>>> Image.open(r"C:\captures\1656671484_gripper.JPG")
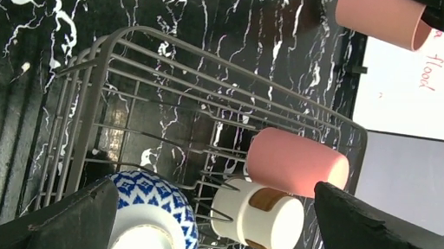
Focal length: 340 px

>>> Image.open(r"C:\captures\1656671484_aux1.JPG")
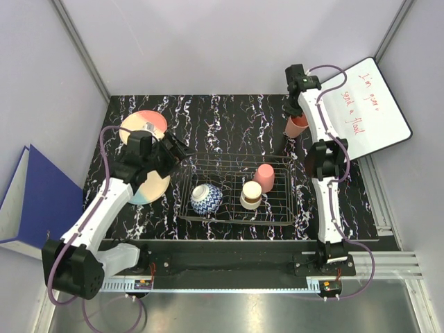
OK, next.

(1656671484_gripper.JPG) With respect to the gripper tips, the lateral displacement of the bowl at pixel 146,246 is 5.1 cm left.
